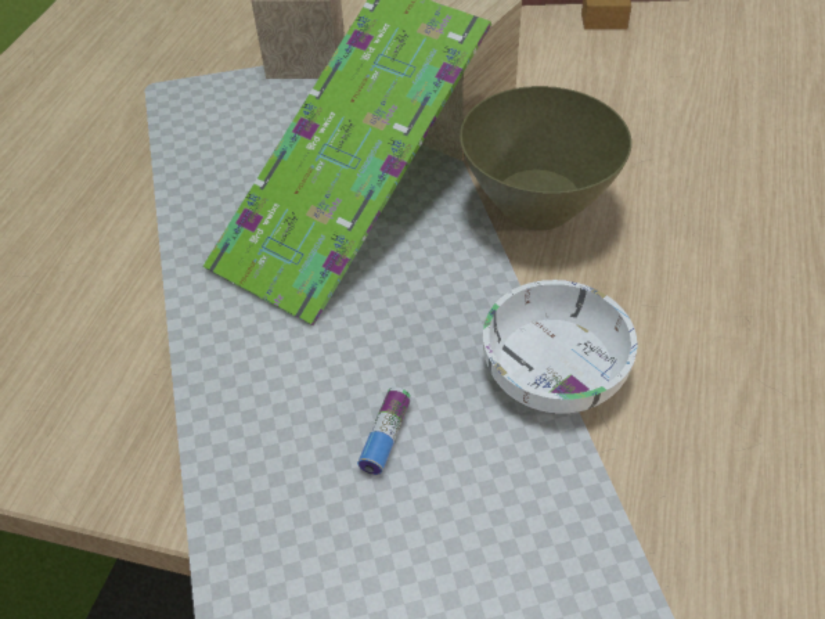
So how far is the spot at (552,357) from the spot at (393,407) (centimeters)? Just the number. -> 10.3
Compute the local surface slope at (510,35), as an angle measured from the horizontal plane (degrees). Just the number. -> 90
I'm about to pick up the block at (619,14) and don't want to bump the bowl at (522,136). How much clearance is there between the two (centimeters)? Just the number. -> 18.7
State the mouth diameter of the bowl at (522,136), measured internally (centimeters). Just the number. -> 10.8
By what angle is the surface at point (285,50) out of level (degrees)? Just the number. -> 90
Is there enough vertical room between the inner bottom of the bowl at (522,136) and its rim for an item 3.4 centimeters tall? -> Yes.
